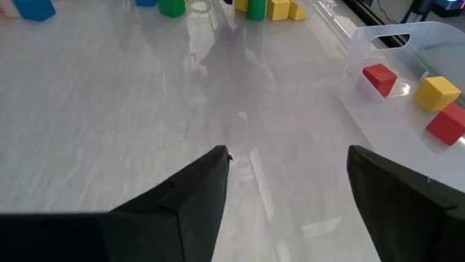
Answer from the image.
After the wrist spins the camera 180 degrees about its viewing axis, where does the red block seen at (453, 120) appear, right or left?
left
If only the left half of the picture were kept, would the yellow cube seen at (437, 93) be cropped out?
yes
